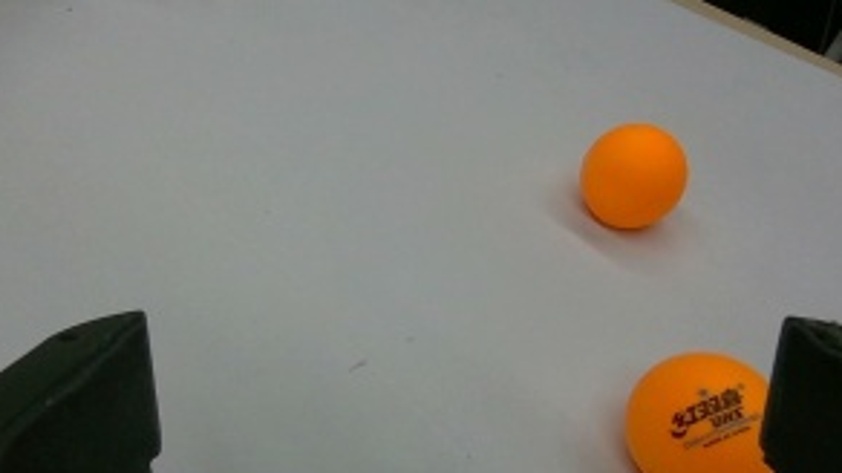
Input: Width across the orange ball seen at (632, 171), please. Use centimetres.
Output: 3.6cm
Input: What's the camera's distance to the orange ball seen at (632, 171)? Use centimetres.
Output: 23.1cm
